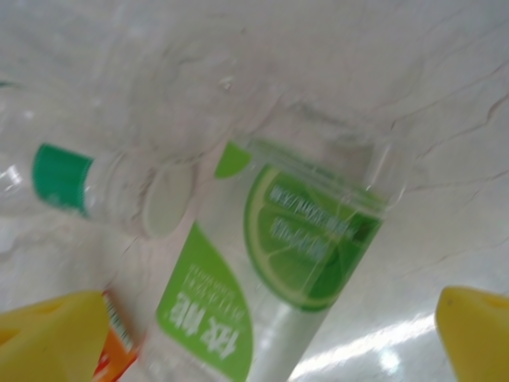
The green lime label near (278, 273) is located 1.1 centimetres from the end effector's fingertips.
